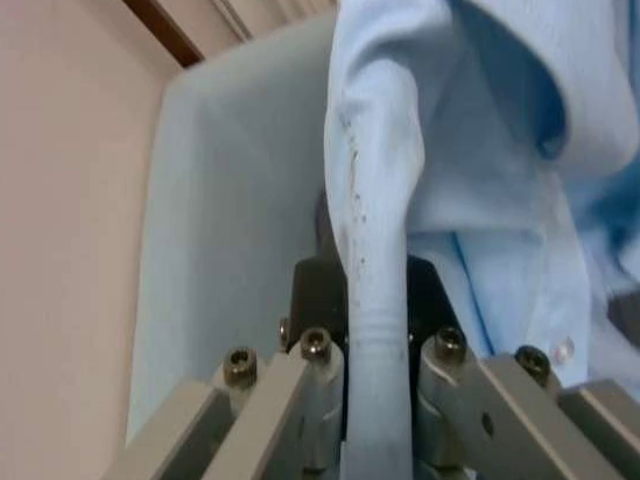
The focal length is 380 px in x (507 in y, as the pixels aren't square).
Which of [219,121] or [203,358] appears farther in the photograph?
[219,121]

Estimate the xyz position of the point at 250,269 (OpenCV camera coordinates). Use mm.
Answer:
(-122, 40, 662)

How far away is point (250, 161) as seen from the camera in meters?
0.757

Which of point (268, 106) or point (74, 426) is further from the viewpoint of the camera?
point (268, 106)

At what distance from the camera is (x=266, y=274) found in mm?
700

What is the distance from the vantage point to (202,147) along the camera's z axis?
0.668 m

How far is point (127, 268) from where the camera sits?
51.1cm

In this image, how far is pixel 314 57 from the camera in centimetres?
70.6

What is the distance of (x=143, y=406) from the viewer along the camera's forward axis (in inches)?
17.59

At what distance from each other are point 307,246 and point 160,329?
1.312ft

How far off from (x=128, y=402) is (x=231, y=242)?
9.97 inches

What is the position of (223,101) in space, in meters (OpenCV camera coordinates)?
(-0.182, -0.195, 0.718)

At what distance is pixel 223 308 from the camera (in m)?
0.573

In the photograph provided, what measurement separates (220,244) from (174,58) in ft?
1.133

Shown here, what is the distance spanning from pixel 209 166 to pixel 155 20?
0.258 meters

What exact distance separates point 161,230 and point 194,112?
8.09 inches

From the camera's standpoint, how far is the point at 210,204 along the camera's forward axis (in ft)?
2.074

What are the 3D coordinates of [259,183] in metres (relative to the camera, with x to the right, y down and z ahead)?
(-0.123, -0.085, 0.770)

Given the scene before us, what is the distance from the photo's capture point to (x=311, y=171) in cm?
83.8

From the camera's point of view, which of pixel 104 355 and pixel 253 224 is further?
pixel 253 224

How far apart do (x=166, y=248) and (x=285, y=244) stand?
0.278 meters
